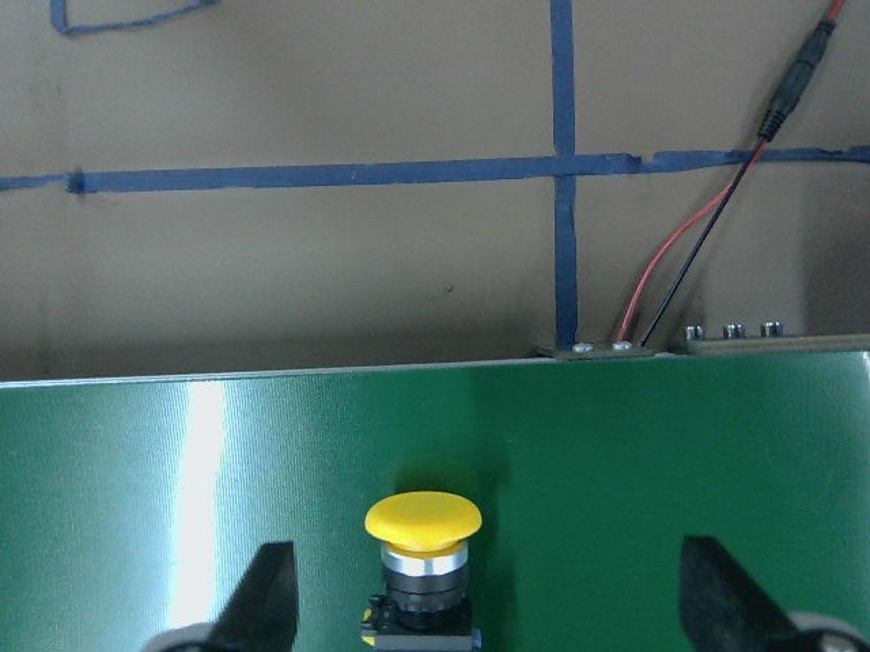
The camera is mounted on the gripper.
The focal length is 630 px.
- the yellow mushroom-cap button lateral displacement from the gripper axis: 1.7 cm left.
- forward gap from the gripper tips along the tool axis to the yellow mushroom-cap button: 5.6 cm.
